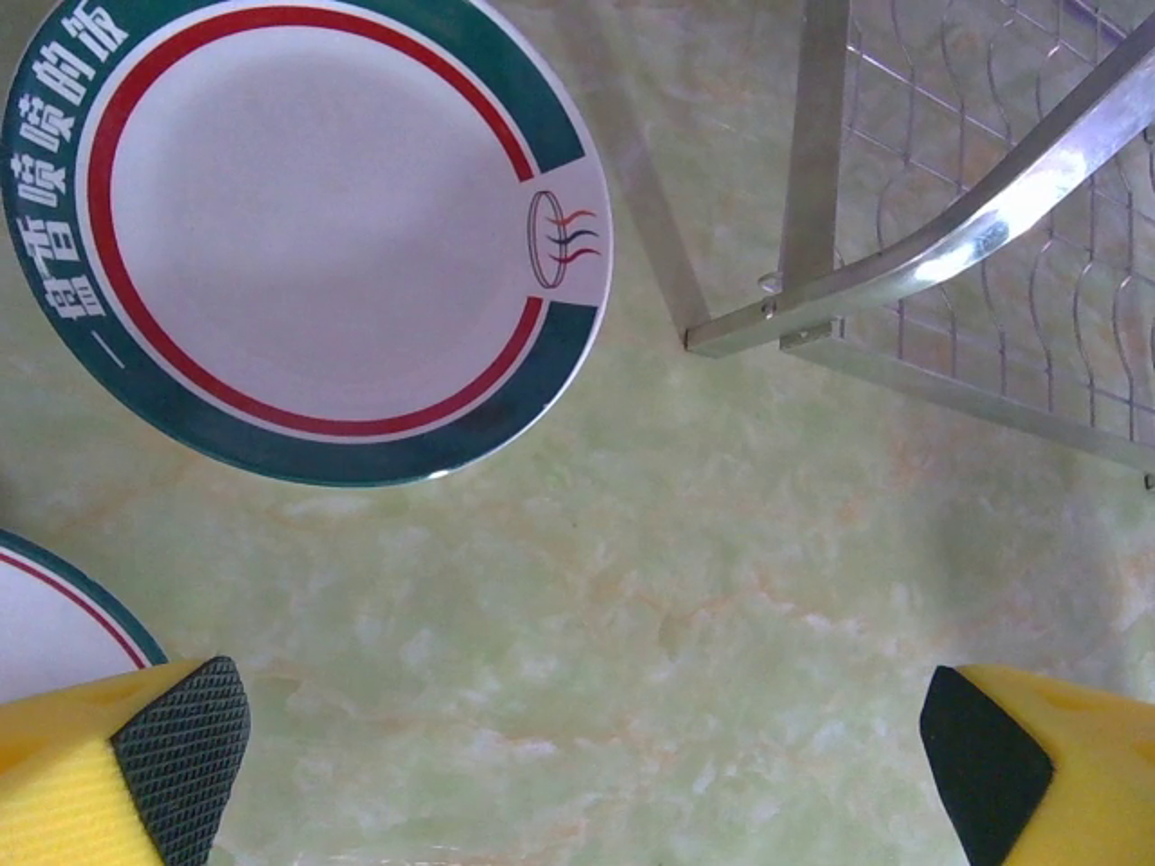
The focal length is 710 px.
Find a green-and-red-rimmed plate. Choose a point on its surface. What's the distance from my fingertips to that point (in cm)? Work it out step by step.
Where the fingertips would meet: pixel (585, 654), depth ≈ 9.5 cm
Green-and-red-rimmed plate: pixel (311, 224), depth ≈ 25.6 cm
Ahead = object depth - fingertip depth = 25.6 - 9.5 = 16.1 cm
Right of the fingertips ≈ -9.8 cm
Down from the fingertips ≈ -10.5 cm
Total distance = √(ahead² + right² + down²) = √(16.1² + (-9.8)² + (-10.5)²) = 21.6 cm
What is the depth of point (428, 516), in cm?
26.9
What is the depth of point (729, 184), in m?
0.349
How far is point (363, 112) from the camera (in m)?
0.268
